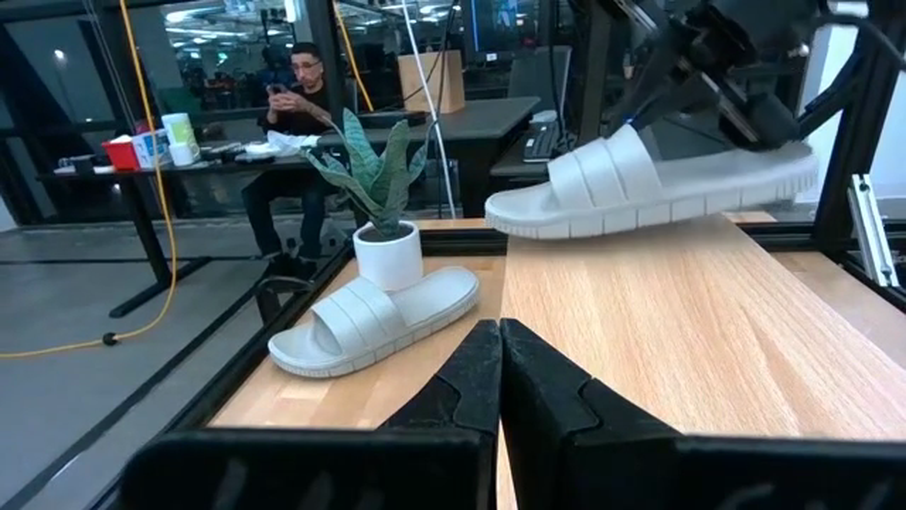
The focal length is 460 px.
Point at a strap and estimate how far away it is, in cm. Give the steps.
Location: (357, 312)
Endpoints: (333, 335), (389, 299)
Span in pixels = √((389 - 333)² + (335 - 299)²) = 67 px
Actual span ≈ 7.1 cm
Distance from the camera = focal length × actual span / span in pixels = 460 × 7.1 / 67 = 48.7 cm
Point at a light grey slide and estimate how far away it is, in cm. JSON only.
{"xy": [615, 191], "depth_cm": 35.8}
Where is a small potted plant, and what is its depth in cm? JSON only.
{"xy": [378, 177], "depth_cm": 60.3}
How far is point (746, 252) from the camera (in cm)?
34.7
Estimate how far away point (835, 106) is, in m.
0.58
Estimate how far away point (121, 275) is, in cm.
314.0
